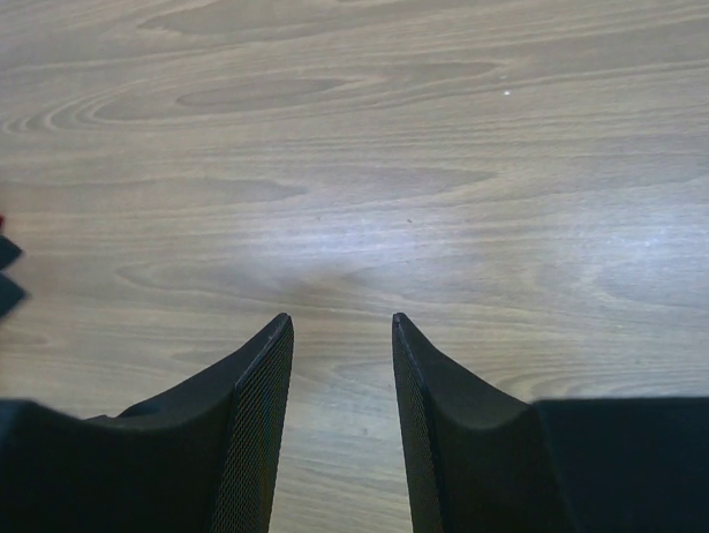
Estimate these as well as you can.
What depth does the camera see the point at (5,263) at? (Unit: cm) roughly 20.4 cm
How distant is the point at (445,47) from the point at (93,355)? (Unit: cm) roughly 38.6 cm
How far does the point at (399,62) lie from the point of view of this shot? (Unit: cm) roughly 31.7 cm
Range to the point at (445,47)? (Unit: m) roughly 0.306 m
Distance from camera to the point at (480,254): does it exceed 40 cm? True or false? false
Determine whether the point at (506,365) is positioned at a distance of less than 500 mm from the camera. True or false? true
